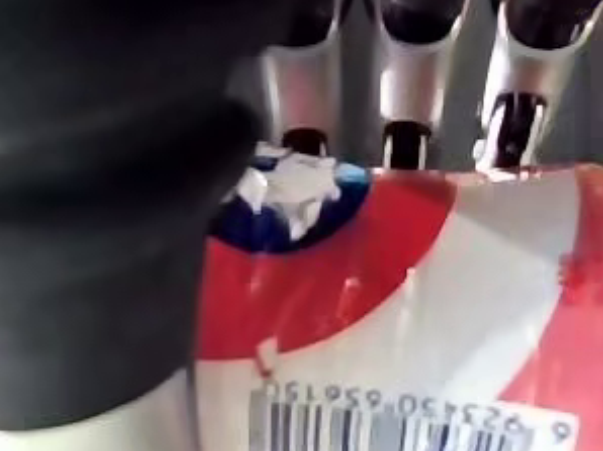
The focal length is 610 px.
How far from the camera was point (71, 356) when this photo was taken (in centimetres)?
6.1

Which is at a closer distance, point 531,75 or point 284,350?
point 284,350

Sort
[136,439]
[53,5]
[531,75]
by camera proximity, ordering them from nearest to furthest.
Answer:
[53,5] → [136,439] → [531,75]

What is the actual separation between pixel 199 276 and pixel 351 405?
3.6cm

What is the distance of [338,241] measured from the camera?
9.5 cm

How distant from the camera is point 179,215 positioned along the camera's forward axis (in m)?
0.059

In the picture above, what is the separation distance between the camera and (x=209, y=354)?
0.093 meters

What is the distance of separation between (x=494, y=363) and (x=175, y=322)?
0.048 metres

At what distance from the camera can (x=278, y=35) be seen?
0.211 feet

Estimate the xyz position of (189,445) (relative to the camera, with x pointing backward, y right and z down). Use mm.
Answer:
(-77, -15, 29)

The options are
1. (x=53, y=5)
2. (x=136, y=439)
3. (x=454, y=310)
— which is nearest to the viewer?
(x=53, y=5)

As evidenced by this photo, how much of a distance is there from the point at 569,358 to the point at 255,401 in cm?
4.6

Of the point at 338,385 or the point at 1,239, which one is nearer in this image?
the point at 1,239

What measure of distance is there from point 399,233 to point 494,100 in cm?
6.2

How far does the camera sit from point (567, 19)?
116mm

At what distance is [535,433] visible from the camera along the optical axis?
8.7 cm

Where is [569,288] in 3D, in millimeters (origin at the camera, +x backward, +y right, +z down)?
(-88, 39, 9)

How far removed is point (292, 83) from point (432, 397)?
8.5cm

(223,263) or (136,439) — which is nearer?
(136,439)

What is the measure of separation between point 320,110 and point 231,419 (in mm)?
85

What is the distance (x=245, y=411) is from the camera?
9.2 centimetres

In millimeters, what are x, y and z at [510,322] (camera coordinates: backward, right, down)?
(-88, 30, 14)

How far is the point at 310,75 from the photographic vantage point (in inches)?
5.73
